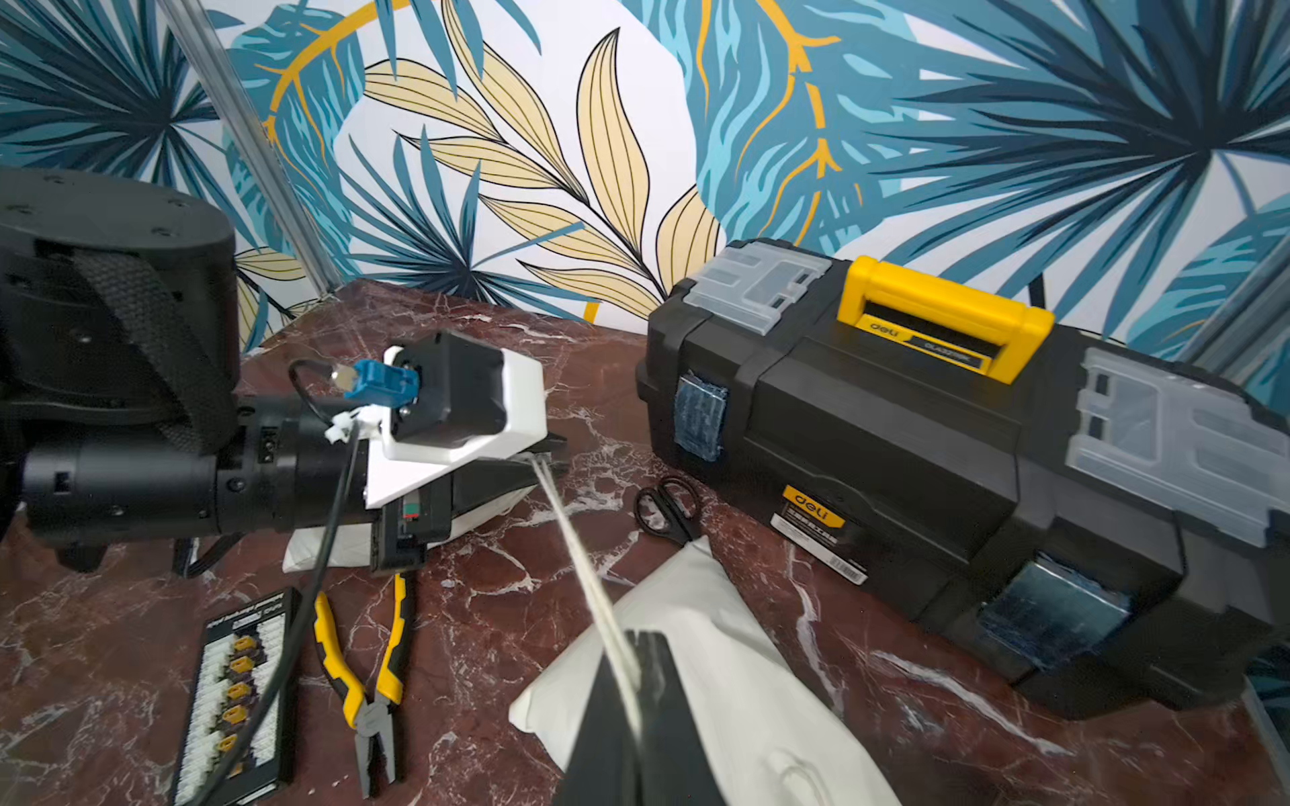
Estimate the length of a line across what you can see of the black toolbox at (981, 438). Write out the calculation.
Physical size: about 23.7 cm
Endpoints: (911, 620), (1033, 308)
Apparent size = sqrt((1033 - 911)^2 + (620 - 308)^2) = 335 px
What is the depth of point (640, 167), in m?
0.54
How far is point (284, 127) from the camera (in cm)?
66.8
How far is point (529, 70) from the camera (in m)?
0.52
